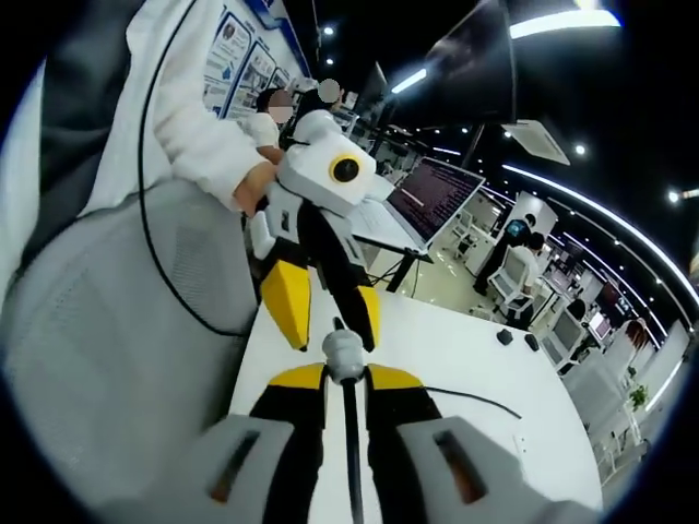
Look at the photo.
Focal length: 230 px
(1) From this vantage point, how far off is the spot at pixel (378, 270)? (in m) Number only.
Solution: 2.101
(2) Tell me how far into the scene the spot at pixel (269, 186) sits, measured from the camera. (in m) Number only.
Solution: 0.178
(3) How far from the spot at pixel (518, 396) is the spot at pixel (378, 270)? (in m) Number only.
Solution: 1.709
